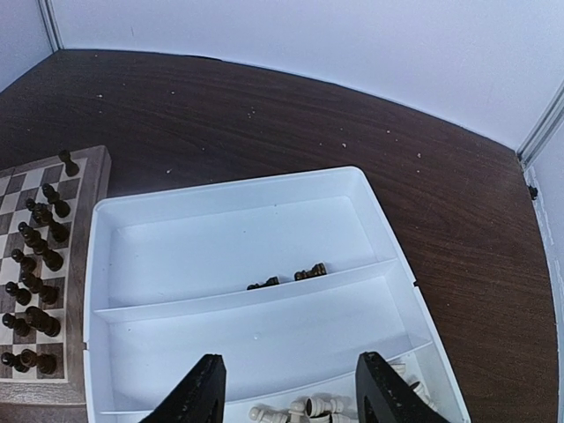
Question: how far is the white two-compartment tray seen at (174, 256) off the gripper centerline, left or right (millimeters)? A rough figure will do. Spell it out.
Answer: left: one hundred six millimetres

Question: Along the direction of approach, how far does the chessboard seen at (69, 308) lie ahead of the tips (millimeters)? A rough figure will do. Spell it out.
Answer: eighty-four millimetres

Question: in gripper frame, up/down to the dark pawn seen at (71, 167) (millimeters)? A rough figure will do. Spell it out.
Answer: up: nineteen millimetres

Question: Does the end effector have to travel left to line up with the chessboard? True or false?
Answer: true

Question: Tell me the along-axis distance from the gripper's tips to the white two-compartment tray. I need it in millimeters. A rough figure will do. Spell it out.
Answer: one hundred sixty-two millimetres

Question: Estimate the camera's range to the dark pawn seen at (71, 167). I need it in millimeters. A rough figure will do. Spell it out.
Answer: two hundred seventy-seven millimetres

